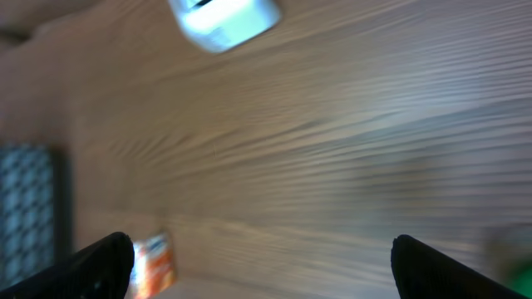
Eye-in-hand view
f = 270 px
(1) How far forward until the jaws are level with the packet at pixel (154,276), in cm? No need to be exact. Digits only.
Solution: 18
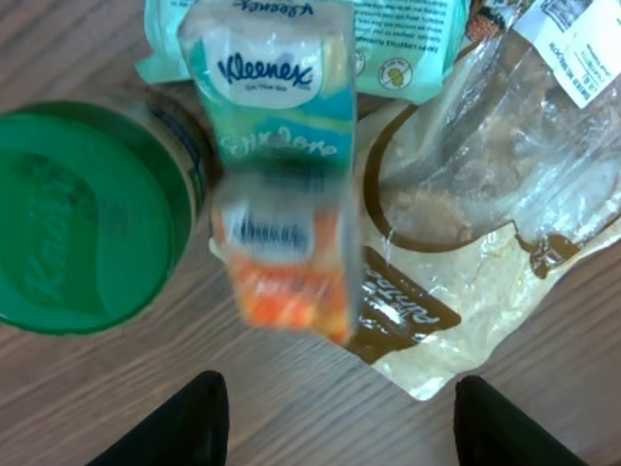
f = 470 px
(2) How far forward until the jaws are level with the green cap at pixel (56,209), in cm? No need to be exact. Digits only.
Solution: 4
